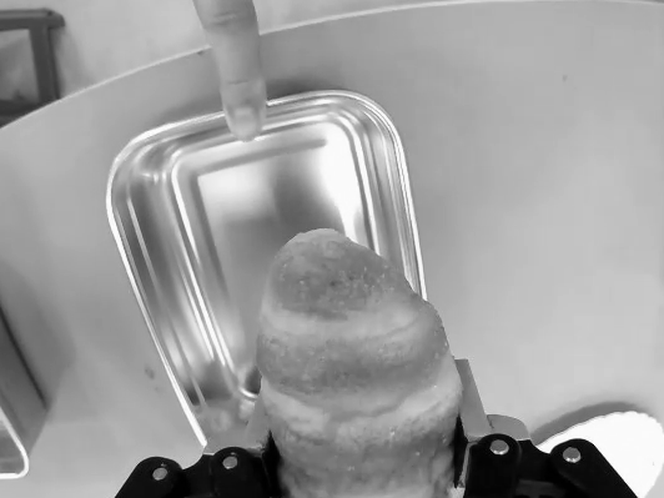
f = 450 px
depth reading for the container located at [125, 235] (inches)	7.3
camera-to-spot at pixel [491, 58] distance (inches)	8.6
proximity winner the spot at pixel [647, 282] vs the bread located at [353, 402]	bread located at [353, 402]
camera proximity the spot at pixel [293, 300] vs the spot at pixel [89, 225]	spot at pixel [293, 300]
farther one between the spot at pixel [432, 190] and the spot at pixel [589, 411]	spot at pixel [589, 411]
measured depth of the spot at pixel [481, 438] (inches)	3.9
